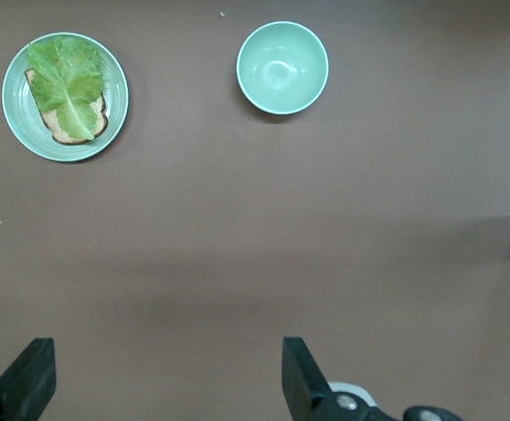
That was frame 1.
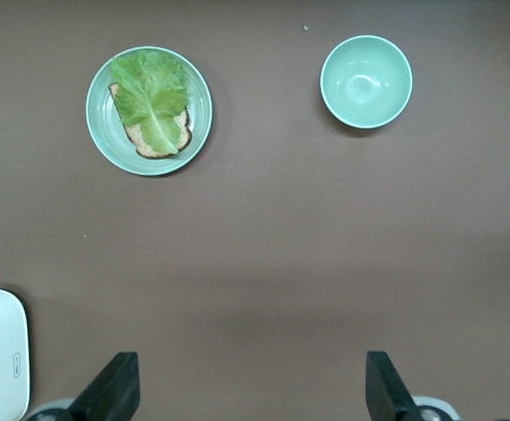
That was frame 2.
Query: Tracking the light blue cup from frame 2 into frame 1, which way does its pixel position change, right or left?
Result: Left.
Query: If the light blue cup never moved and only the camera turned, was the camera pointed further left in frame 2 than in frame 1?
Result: Yes.
